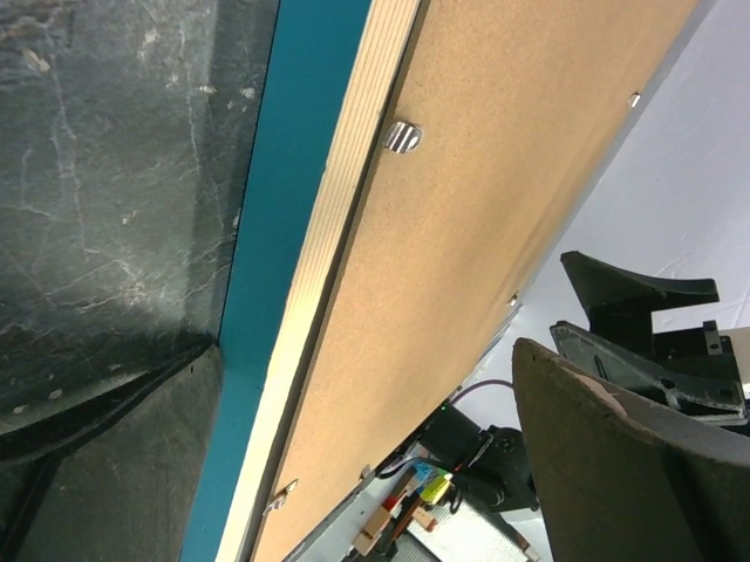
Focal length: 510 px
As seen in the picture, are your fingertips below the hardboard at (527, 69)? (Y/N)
Y
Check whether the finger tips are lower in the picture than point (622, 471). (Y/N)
N
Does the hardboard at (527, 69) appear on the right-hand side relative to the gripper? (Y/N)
Y
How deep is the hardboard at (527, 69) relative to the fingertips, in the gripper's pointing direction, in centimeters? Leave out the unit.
11.1
